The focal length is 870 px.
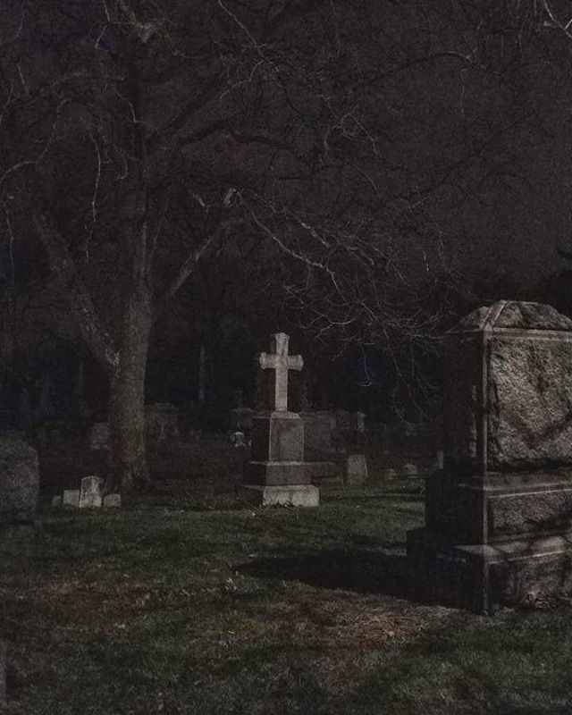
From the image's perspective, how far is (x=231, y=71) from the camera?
14.9 m

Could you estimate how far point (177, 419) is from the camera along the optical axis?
3156 centimetres

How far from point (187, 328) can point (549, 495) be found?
30259mm

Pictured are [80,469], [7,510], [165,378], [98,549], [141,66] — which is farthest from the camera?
[165,378]

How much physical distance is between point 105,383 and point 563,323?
30138mm

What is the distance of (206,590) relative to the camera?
6.67 metres

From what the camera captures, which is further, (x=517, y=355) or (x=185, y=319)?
(x=185, y=319)

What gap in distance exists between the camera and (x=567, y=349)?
6.73 metres

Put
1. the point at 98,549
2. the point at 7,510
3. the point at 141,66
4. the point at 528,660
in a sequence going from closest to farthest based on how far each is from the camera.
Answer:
1. the point at 528,660
2. the point at 98,549
3. the point at 7,510
4. the point at 141,66

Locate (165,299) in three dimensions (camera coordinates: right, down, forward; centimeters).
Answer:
(-232, -111, 1677)

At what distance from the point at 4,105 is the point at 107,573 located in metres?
8.03

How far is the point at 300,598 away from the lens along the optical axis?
6.41 metres

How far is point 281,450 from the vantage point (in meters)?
13.6

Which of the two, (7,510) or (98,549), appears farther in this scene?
(7,510)

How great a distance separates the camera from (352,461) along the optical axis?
17.1 metres

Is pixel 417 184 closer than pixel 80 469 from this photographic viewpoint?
Yes

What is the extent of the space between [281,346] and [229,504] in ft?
9.32

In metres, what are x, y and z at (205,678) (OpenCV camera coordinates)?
(-0.44, 1.74, 4.70)

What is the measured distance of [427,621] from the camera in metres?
5.87

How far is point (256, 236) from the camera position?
16.8m

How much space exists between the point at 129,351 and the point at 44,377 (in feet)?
63.7

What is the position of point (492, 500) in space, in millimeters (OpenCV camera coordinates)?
(1482, 1032, 6258)

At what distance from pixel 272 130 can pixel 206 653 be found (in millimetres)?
12373
